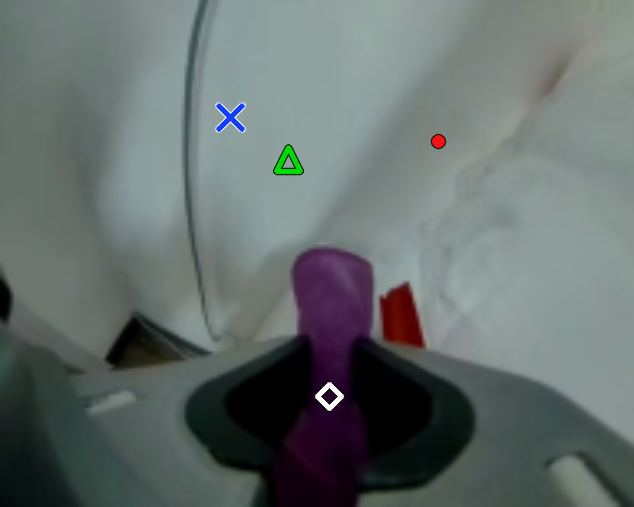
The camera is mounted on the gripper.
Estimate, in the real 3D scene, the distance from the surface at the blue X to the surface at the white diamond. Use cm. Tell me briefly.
Just about 21.2 cm.

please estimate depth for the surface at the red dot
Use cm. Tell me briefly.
Approximately 12.4 cm.

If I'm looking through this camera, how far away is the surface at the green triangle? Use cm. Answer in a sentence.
I'd say 16.1 cm.

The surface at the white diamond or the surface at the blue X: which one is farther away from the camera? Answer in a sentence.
The surface at the blue X is the more distant one.

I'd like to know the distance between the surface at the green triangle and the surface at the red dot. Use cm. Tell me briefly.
Looks like 12.3 cm.

